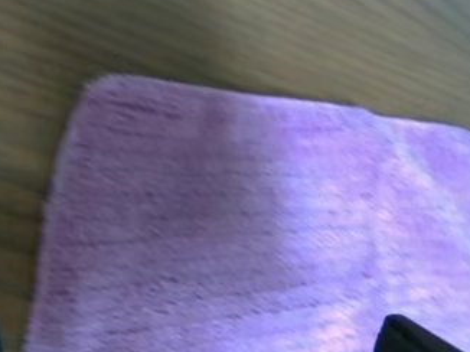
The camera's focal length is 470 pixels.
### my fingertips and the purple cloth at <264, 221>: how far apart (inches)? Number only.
4.0

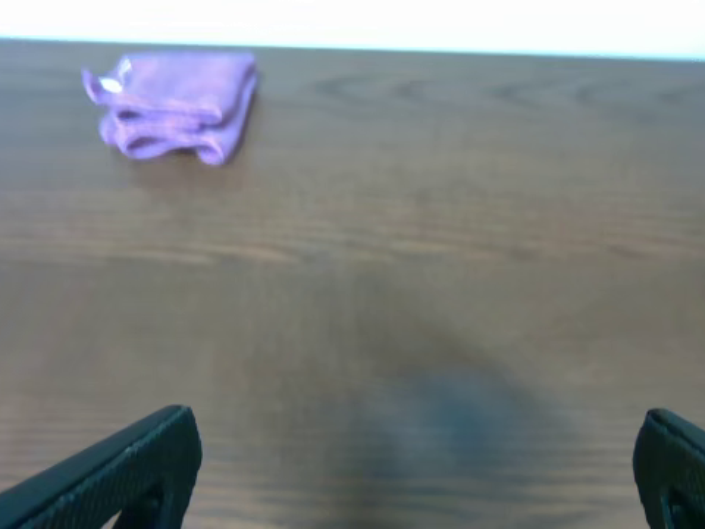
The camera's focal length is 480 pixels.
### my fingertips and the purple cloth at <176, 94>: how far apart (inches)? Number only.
16.5

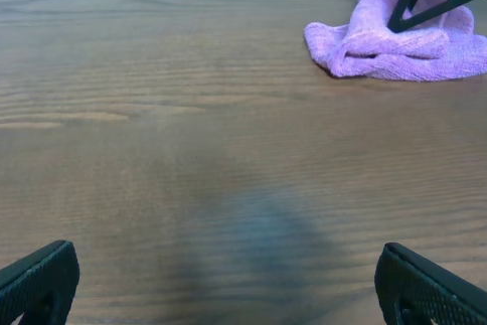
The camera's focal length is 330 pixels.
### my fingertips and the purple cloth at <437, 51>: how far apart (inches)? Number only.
13.9

